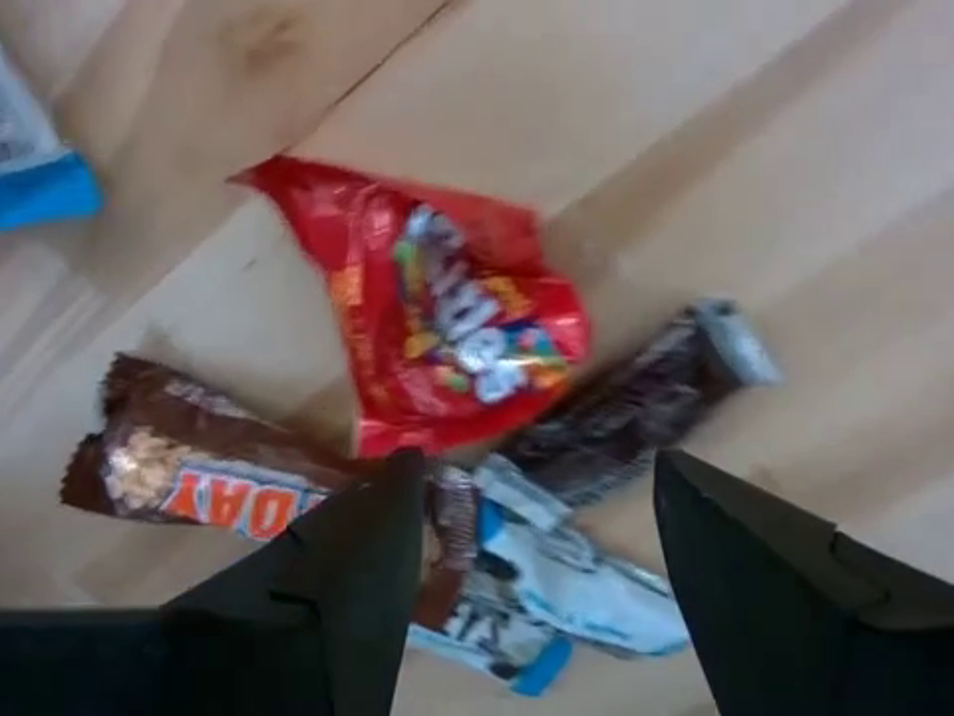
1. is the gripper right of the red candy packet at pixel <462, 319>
yes
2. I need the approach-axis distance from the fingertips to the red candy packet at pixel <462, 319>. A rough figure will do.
around 3 centimetres
